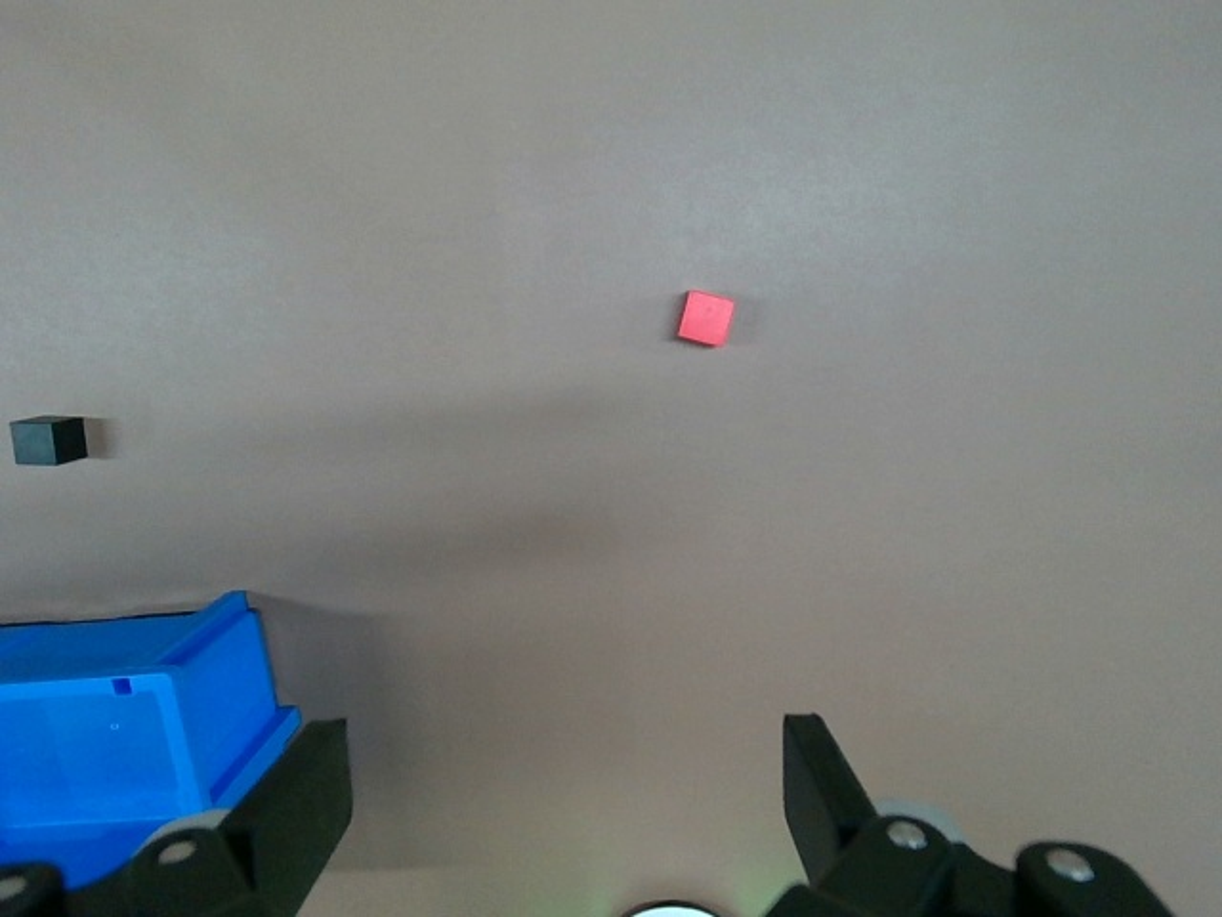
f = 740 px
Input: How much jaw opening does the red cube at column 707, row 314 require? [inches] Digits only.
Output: 1.4
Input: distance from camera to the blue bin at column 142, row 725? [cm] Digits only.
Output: 66.7
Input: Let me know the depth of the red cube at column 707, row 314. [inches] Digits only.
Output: 21.6
